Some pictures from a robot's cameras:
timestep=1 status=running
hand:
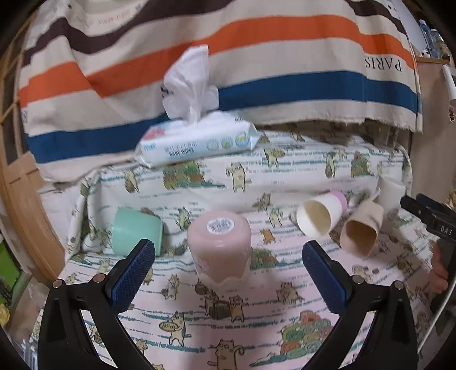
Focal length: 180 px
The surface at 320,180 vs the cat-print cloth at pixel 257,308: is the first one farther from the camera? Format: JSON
{"answer": true}
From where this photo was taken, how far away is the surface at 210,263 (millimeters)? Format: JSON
{"answer_mm": 195}
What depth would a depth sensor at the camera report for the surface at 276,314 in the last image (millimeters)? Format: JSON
{"answer_mm": 174}
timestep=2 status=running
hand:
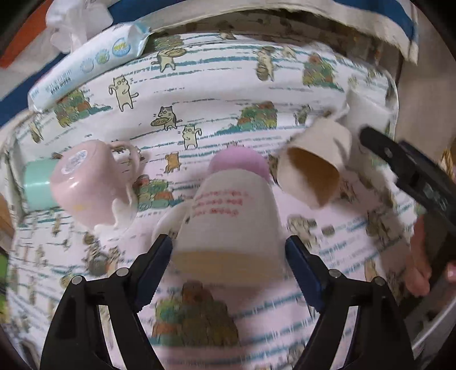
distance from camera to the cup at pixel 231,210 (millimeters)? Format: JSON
{"answer_mm": 102}
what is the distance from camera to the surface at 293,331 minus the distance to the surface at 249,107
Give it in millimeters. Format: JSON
{"answer_mm": -144}
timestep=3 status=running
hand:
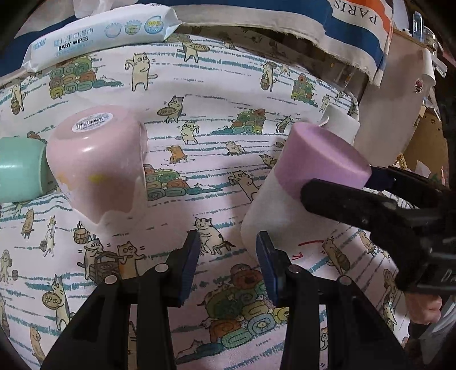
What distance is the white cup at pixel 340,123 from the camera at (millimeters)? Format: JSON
{"answer_mm": 243}
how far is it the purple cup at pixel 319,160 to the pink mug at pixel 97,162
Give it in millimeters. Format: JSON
{"answer_mm": 130}
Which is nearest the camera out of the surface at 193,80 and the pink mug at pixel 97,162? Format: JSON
{"answer": "pink mug at pixel 97,162"}
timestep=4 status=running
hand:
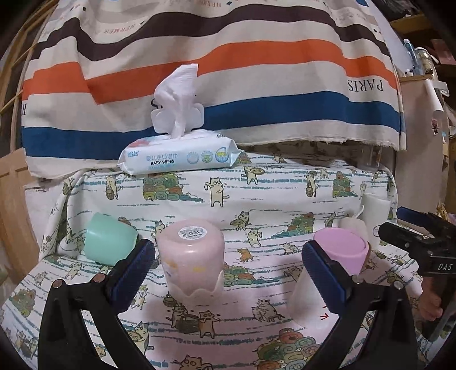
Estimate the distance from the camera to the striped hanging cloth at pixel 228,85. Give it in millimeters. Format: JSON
{"answer_mm": 325}
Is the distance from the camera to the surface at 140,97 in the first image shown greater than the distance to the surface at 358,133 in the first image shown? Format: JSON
{"answer": false}
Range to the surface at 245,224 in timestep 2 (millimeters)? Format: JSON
{"answer_mm": 96}
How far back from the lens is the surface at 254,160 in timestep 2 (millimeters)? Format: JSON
{"answer_mm": 153}
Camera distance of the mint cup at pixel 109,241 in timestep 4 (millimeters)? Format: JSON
{"answer_mm": 235}
